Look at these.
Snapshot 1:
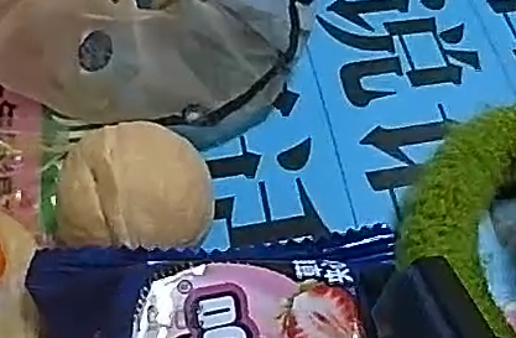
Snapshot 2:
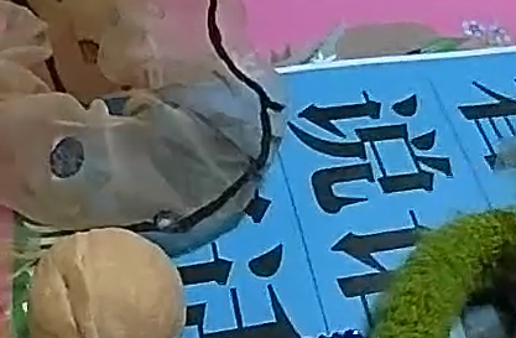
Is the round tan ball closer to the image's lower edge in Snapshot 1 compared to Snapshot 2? no
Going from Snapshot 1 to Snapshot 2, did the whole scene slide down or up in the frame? down
